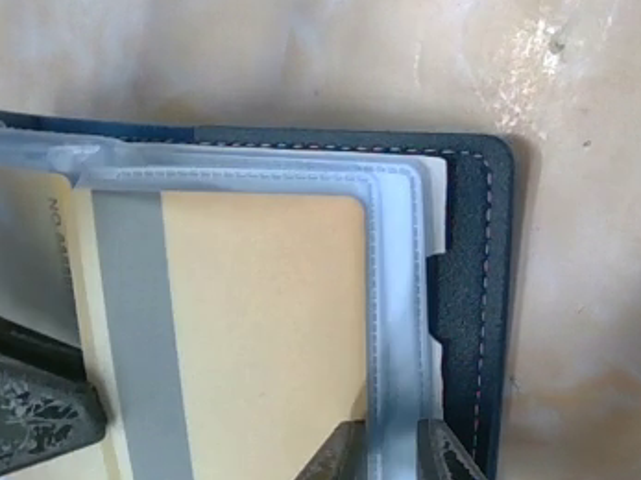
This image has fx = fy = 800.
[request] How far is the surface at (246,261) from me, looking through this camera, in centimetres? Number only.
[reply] 15.1
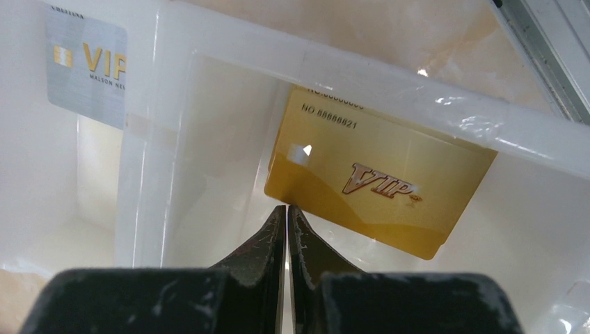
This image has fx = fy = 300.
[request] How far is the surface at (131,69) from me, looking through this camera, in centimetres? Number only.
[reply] 8.0
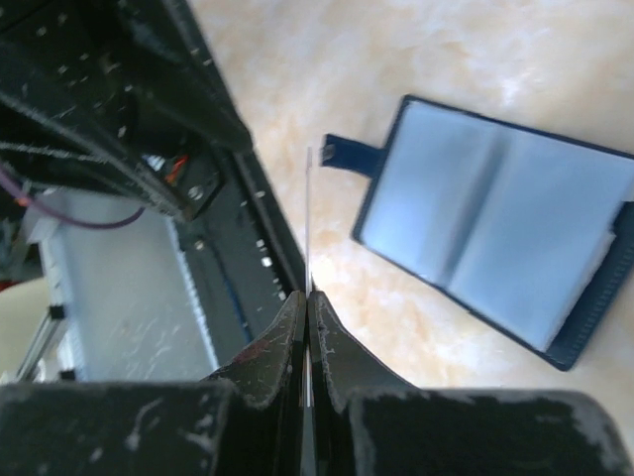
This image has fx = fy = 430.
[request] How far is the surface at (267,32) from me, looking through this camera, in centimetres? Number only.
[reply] 38.4
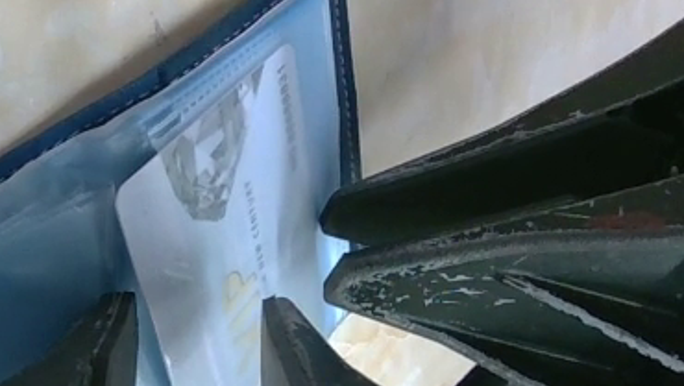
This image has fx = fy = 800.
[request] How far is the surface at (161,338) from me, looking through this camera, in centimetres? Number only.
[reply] 15.1
